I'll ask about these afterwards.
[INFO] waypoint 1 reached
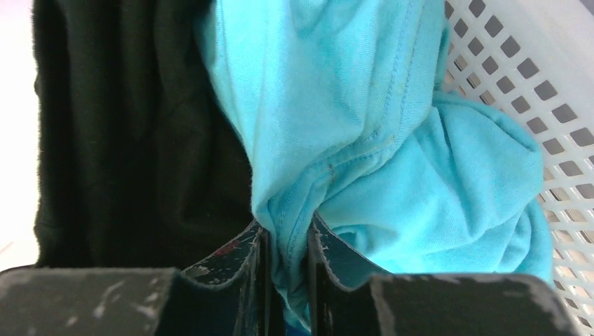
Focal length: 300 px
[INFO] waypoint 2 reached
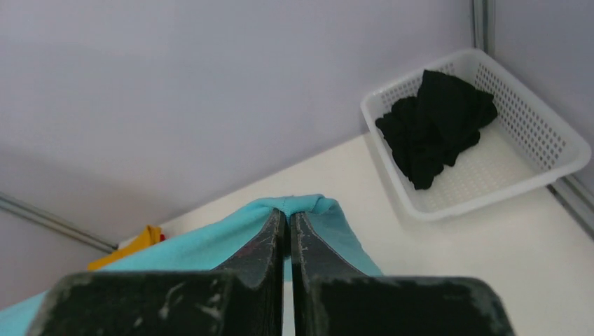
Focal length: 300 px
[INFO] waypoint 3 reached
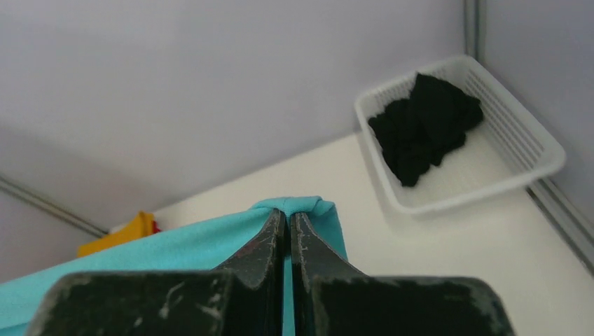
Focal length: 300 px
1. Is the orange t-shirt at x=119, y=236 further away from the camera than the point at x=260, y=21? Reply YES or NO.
YES.
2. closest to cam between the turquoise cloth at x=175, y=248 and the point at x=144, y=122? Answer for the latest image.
the turquoise cloth at x=175, y=248
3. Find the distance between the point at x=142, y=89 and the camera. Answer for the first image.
It's roughly 14.0 centimetres from the lens.
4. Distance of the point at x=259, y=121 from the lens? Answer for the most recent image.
76.0 centimetres, roughly.
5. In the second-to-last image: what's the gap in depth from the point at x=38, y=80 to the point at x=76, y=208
Something like 28.5 centimetres.
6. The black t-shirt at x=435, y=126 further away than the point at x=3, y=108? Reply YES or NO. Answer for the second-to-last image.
NO.
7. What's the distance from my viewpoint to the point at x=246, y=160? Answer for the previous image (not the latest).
The depth is 81.4 centimetres.
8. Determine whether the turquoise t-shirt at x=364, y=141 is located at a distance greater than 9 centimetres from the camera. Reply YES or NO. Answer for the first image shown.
YES.
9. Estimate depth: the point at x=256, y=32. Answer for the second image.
Depth: 57.5 centimetres.
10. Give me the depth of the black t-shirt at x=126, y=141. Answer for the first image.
Roughly 14.3 centimetres.
